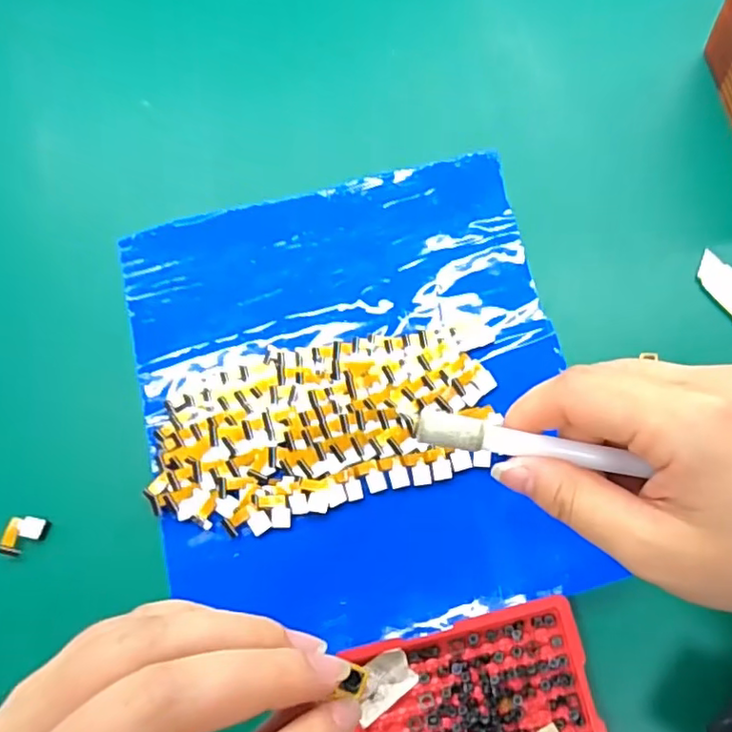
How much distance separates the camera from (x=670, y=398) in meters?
0.153

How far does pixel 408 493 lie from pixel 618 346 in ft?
0.398

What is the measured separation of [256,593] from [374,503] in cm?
6.3

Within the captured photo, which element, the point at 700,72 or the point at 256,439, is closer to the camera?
the point at 256,439

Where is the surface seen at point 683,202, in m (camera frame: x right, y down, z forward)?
(0.166, -0.084, 0.307)

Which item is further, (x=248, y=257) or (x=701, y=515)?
(x=248, y=257)

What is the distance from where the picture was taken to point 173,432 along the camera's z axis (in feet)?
0.990

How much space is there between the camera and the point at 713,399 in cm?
14.8

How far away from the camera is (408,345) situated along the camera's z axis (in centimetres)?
29.8

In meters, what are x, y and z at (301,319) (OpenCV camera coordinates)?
(-0.027, -0.019, 0.317)

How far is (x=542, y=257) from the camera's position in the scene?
1.003ft

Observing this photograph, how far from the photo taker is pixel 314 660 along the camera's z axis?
0.151 metres

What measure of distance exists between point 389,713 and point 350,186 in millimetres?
255

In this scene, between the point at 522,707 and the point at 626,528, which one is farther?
the point at 522,707

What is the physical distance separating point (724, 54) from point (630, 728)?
33.6 centimetres

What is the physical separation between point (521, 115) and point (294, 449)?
0.216 meters

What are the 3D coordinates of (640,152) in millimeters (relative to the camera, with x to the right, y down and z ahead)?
(147, -111, 324)

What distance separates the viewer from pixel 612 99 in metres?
0.340

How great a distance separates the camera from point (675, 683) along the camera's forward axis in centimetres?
21.9

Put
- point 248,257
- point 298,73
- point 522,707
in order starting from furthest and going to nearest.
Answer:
1. point 298,73
2. point 248,257
3. point 522,707

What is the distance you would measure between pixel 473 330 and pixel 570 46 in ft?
0.609

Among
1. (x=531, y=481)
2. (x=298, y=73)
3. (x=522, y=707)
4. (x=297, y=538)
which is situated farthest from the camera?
(x=298, y=73)

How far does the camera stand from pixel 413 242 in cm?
32.3
